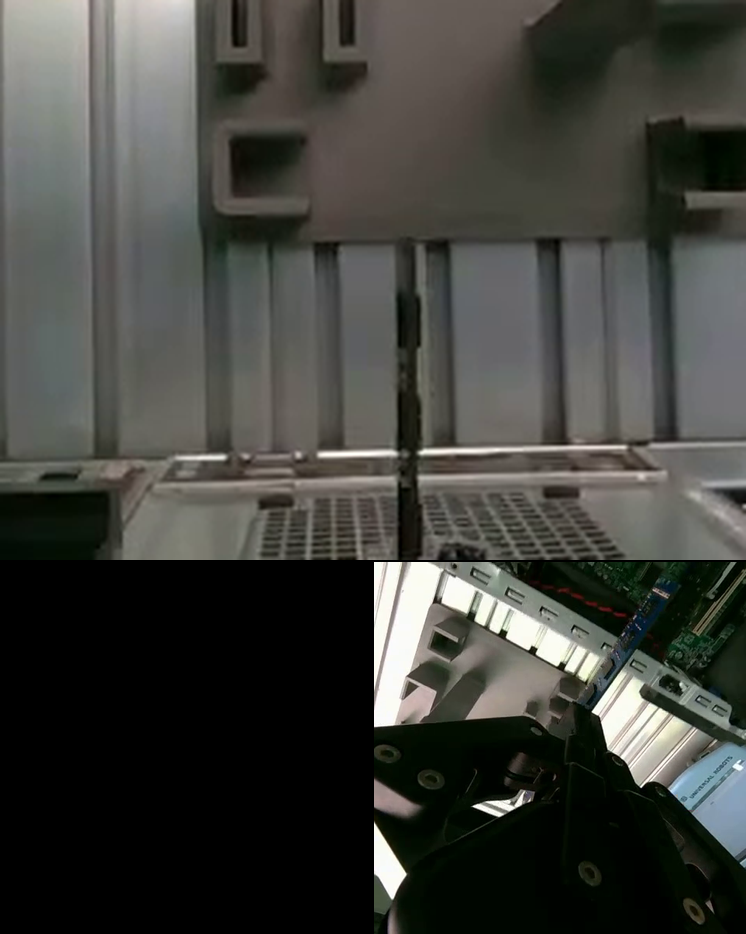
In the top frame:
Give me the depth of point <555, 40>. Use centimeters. I'd say 36.0 centimeters.
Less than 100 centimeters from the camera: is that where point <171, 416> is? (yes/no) Yes
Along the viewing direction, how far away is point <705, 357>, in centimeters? That's 40.2 centimeters.
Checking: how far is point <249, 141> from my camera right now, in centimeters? Estimated at 35.7 centimeters.
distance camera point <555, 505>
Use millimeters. It's about 316 millimeters away.
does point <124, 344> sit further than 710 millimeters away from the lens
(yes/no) No
